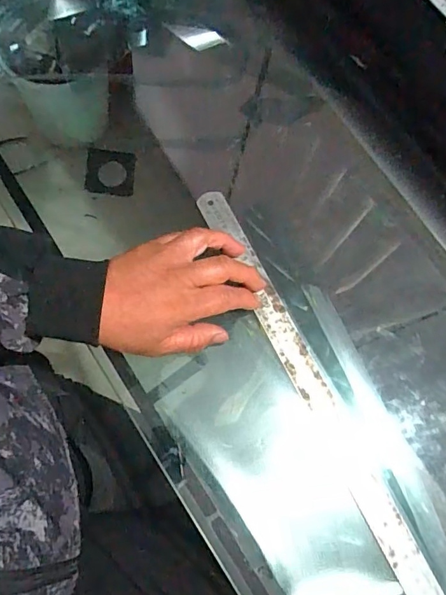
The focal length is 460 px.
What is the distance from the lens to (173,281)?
0.394 metres

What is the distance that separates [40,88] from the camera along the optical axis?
1095 millimetres

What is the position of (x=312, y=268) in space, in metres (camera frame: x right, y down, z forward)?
(0.083, -0.025, 0.468)

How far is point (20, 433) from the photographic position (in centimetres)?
32.0

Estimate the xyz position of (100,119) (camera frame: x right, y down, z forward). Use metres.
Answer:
(-0.325, -0.450, 1.185)

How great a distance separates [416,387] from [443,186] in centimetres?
20.6

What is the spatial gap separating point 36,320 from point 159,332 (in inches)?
4.00

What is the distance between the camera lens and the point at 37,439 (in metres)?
0.338

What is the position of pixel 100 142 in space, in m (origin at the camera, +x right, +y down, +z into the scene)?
(-0.346, -0.416, 1.259)

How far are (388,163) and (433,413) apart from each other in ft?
0.855

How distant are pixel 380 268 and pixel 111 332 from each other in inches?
10.85

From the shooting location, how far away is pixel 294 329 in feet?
1.478

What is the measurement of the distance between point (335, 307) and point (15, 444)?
1.015 feet

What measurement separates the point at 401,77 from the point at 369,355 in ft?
0.950

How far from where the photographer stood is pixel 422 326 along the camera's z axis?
0.471m

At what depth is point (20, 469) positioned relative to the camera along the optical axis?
0.310 m

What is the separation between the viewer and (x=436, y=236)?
51.0cm

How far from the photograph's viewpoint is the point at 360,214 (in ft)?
1.629
